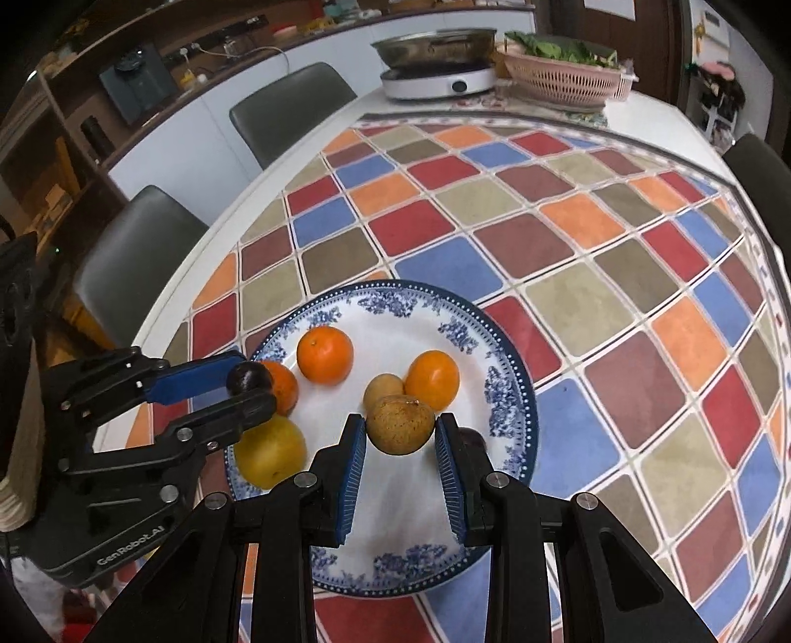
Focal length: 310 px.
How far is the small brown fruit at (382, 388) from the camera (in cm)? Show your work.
True span ≈ 2.6 cm
Edges: (363, 400), (400, 378)
Span in the image = √((400 − 363)² + (400 − 378)²) = 43 px
Depth = focal length × true span / span in the image = 310 × 2.6 / 43 = 18.7 cm
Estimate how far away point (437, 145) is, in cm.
35.5
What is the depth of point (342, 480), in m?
0.082
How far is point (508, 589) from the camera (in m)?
0.042
